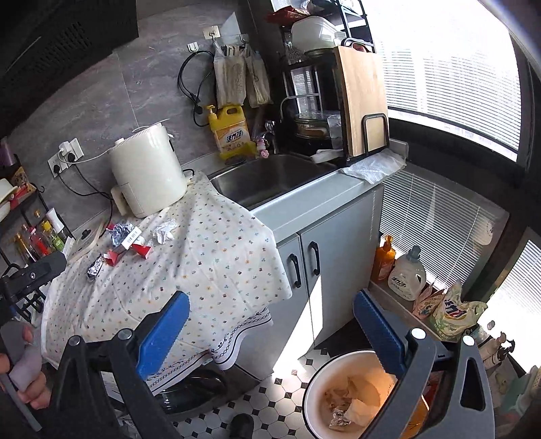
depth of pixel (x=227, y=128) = 28.3 inches
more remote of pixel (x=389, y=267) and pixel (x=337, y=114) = Pixel (x=389, y=267)
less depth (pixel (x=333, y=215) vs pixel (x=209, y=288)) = Pixel (x=209, y=288)
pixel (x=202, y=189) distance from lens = 22.6 inches
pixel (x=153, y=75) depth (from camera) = 20.7 inches
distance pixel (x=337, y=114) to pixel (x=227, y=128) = 16.2 inches
